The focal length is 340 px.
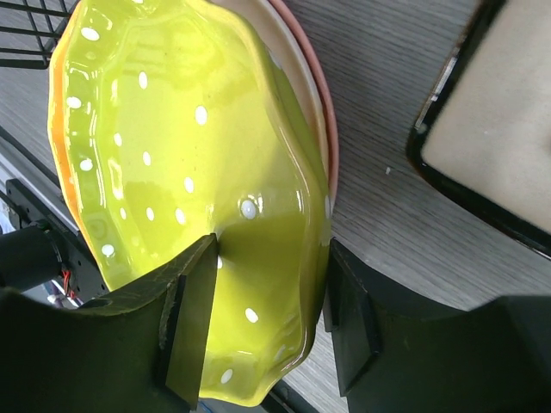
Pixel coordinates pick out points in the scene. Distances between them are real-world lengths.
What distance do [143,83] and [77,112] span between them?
0.195ft

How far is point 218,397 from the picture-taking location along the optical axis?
154 mm

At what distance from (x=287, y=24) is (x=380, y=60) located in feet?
0.142

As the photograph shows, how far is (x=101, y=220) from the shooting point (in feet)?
0.709

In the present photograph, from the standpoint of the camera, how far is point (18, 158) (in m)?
0.380

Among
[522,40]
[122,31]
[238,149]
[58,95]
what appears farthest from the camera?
[58,95]

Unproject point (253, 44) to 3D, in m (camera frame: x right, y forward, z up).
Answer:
(-0.008, 0.113, 0.054)

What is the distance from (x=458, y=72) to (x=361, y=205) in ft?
0.281

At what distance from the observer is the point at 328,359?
213 millimetres

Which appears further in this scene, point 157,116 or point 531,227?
point 157,116

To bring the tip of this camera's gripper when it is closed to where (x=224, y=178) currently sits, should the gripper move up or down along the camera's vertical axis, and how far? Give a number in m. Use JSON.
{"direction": "up", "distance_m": 0.030}

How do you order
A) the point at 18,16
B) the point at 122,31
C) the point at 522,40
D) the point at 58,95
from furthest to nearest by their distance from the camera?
the point at 18,16 → the point at 58,95 → the point at 122,31 → the point at 522,40

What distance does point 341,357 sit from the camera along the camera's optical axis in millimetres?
111

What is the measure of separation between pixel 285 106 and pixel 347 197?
75mm

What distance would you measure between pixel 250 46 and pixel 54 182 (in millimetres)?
327

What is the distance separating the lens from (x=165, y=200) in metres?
0.182

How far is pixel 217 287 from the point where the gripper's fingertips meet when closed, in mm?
38

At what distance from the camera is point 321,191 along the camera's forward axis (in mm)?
116

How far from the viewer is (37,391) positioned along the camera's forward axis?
1.64 inches

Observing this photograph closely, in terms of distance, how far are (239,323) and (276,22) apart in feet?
0.450

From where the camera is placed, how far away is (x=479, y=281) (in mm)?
150

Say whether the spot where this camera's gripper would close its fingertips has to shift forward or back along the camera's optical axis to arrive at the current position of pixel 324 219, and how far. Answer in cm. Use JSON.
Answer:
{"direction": "back", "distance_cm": 3.2}

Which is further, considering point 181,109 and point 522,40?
point 181,109

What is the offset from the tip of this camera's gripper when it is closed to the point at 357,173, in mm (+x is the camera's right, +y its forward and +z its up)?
(43, 17, 34)

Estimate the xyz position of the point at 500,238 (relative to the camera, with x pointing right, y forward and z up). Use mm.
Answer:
(94, 141, -14)

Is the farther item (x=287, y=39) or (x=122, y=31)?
(x=122, y=31)

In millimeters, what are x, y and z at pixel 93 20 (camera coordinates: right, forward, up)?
(-93, 169, 94)
